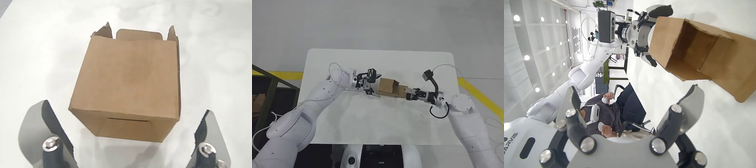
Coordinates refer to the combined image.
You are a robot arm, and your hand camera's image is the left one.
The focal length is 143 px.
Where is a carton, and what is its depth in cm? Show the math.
Location: (128, 81)
Edges: (74, 87), (179, 84)
Apparent size = √((179 - 74)² + (87 - 84)²) = 105 px
True size ≈ 8.1 cm
Distance from the camera = focal length · true size / apparent size = 143 · 8.1 / 105 = 11.0 cm
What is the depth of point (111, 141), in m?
0.170
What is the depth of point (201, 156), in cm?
8.0
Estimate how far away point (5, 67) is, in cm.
22.5
